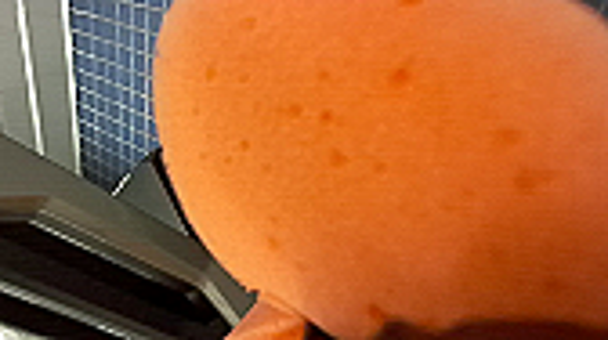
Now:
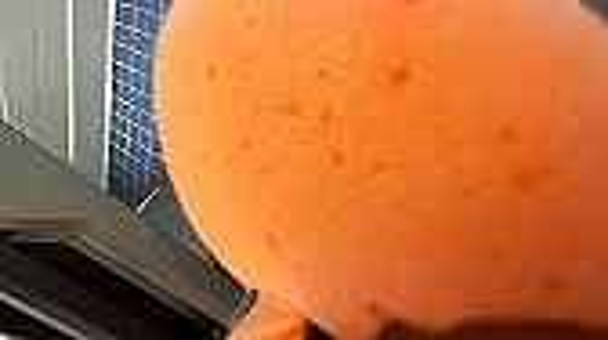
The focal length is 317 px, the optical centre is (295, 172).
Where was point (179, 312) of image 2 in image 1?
[155, 279]
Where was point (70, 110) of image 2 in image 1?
[32, 104]
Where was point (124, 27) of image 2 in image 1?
[79, 12]
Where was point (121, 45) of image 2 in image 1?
[79, 32]
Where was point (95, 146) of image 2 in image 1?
[63, 139]
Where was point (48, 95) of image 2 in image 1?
[6, 91]
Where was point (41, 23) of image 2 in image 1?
out of view
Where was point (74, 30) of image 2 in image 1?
[26, 19]
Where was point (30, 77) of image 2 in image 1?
out of view
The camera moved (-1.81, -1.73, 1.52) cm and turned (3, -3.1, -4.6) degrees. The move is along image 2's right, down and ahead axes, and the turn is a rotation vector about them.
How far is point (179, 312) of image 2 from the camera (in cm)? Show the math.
Same point in image 1: (155, 279)
Lens distortion: small
With the camera's turn undone = (155, 279) rotated by (-3, 3.1, 4.6) degrees = (164, 284)
Disparity in y = 284 − 312 = -28 px
Pixels from centre = 284 − 172 = 112 px
Depth = (focal length × move down − pixels from centre × move ahead) / disparity = (317 × (-1.73) − 112 × 1.52) / (-28) = (-548.41 − 170.24) / (-28) = -718.65 / (-28) = 25.7 cm
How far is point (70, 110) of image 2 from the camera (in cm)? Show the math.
Same point in image 1: (32, 104)
Lens distortion: small
With the camera's turn undone = (32, 104) rotated by (-3, 3.1, 4.6) degrees = (68, 105)
Disparity in y = 105 − 110 = -5 px, too small to triangulate
Depth ≈ 89.4 cm
